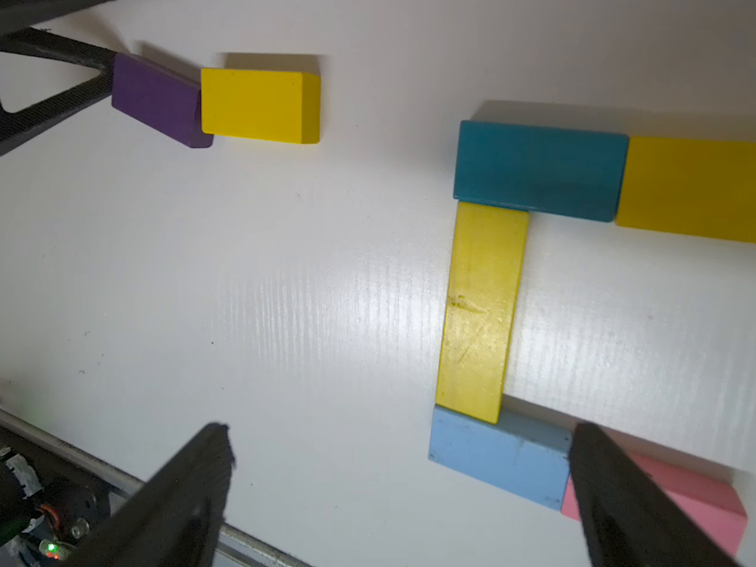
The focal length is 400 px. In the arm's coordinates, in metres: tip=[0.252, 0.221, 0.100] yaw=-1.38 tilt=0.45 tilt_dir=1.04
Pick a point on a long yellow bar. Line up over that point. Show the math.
Long yellow bar: at (482, 310)
Where the gripper would land: (462, 320)
Offset right in the image ≈ 0.008 m
Offset up in the image ≈ 0.006 m
Image right, in the arm's axes = (cos(yaw), sin(yaw)) = (cos(-1.38), sin(-1.38)) = (0.190, -0.982)
Image up, in the arm's axes = (-sin(yaw), cos(yaw)) = (0.982, 0.190)
Move = offset right × image right + offset up × image up = 0.008 × (0.190, -0.982) + 0.006 × (0.982, 0.190) = (0.007, -0.007) m
Goal = tip + move = (0.252, 0.221) + (0.007, -0.007) = (0.259, 0.214) m
Distance to move = √(0.007² + (-0.007)²) = 0.010 m
Lined up to begin with (within 0.02 m)? 0.010 < 0.02, so yes
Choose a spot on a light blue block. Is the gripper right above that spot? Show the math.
Light blue block: at (497, 457)
Where the gripper would land: (462, 320)
Offset right in the image ≈ 0.018 m
Offset up in the image ≈ -0.056 m
Image right, in the arm's axes = (cos(yaw), sin(yaw)) = (cos(-1.38), sin(-1.38)) = (0.190, -0.982)
Image up, in the arm's axes = (-sin(yaw), cos(yaw)) = (0.982, 0.190)
Move = offset right × image right + offset up × image up = 0.018 × (0.190, -0.982) + (-0.056) × (0.982, 0.190) = (-0.052, -0.028) m
Goal = tip + move = (0.252, 0.221) + (-0.052, -0.028) = (0.200, 0.193) m
Distance to move = √((-0.052)² + (-0.028)²) = 0.059 m
Lined up (within 0.02 m)? 0.059 ≥ 0.02, so no
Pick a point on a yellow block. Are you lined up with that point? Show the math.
Yellow block: at (736, 192)
Where the gripper would land: (462, 320)
Offset right in the image ≈ 0.088 m
Offset up in the image ≈ 0.055 m
Image right, in the arm's axes = (cos(yaw), sin(yaw)) = (cos(-1.38), sin(-1.38)) = (0.190, -0.982)
Image up, in the arm's axes = (-sin(yaw), cos(yaw)) = (0.982, 0.190)
Move = offset right × image right + offset up × image up = 0.088 × (0.190, -0.982) + 0.055 × (0.982, 0.190) = (0.071, -0.076) m
Goal = tip + move = (0.252, 0.221) + (0.071, -0.076) = (0.323, 0.145) m
Distance to move = √(0.071² + (-0.076)²) = 0.104 m
Lined up (within 0.02 m)? 0.104 ≥ 0.02, so no
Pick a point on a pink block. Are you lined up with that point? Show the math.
Pink block: at (706, 504)
Where the gripper would land: (462, 320)
Offset right in the image ≈ 0.094 m
Offset up in the image ≈ -0.055 m
Image right, in the arm's axes = (cos(yaw), sin(yaw)) = (cos(-1.38), sin(-1.38)) = (0.190, -0.982)
Image up, in the arm's axes = (-sin(yaw), cos(yaw)) = (0.982, 0.190)
Move = offset right × image right + offset up × image up = 0.094 × (0.190, -0.982) + (-0.055) × (0.982, 0.190) = (-0.036, -0.103) m
Goal = tip + move = (0.252, 0.221) + (-0.036, -0.103) = (0.216, 0.118) m
Distance to move = √((-0.036)² + (-0.103)²) = 0.109 m
Lined up (within 0.02 m)? 0.109 ≥ 0.02, so no
